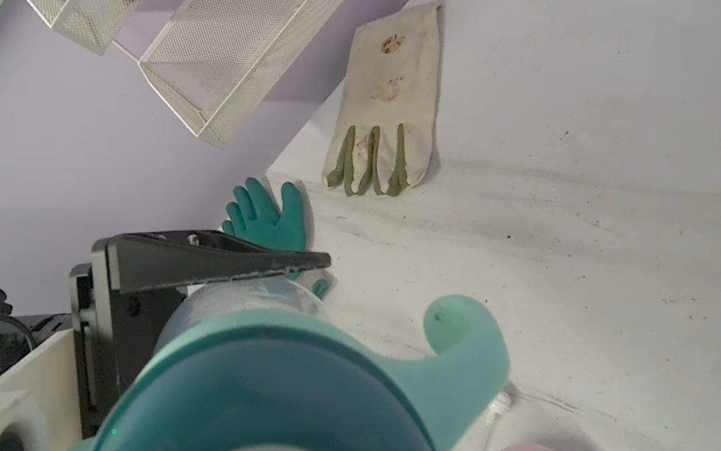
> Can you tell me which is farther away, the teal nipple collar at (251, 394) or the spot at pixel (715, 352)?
spot at pixel (715, 352)
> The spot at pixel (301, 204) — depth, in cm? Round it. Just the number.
61
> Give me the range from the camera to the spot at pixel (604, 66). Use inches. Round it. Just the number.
20
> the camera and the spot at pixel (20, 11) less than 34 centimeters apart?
No
